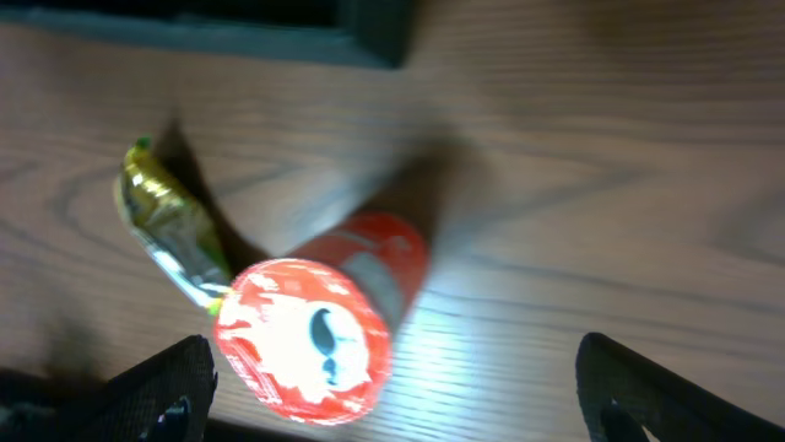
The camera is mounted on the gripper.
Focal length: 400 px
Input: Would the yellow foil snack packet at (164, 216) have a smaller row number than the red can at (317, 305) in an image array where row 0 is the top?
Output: yes
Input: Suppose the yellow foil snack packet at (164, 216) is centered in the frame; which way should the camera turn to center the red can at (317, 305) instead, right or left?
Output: right
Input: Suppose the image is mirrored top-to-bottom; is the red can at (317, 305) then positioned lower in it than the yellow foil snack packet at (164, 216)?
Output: no
